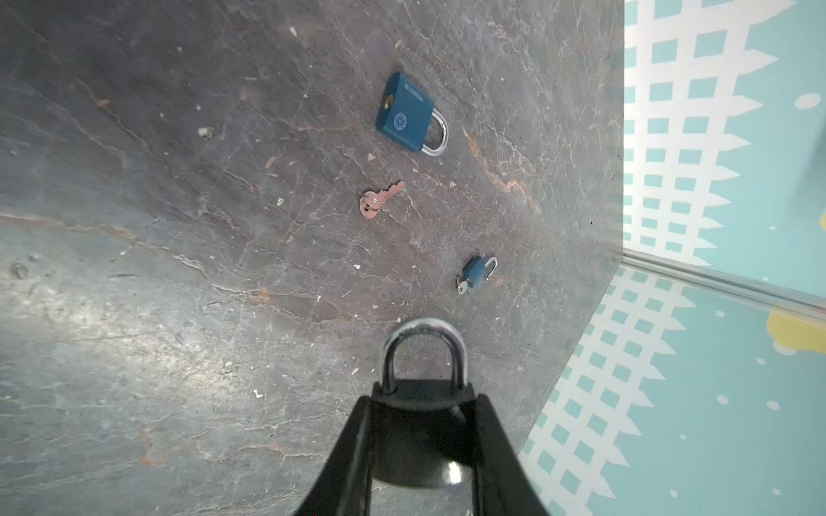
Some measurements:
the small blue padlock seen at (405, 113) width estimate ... 3.7 cm.
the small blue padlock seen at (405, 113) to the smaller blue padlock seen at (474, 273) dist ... 17.3 cm.
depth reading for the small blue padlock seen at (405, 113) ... 19.7 cm.
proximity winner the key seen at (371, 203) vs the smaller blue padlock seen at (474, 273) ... The key.
